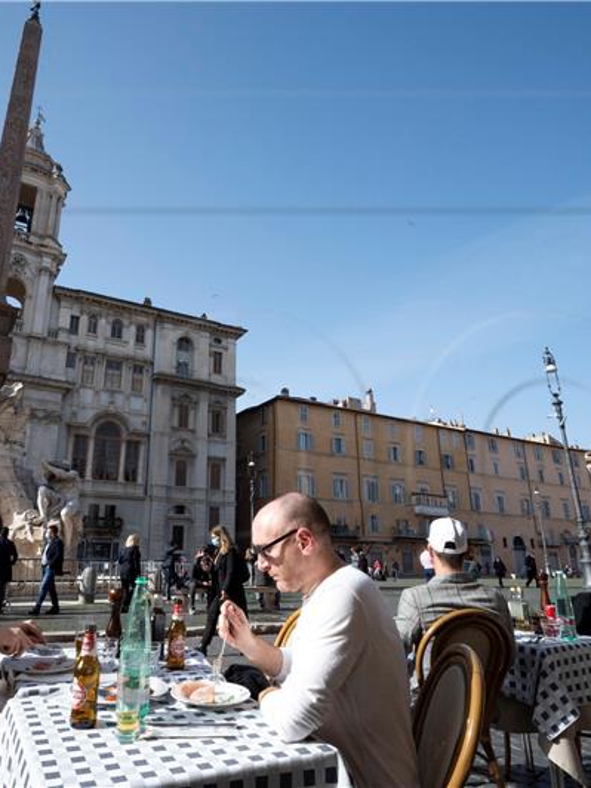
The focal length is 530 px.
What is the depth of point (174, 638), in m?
2.56
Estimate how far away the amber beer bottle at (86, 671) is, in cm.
171.3
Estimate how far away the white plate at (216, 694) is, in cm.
194.1
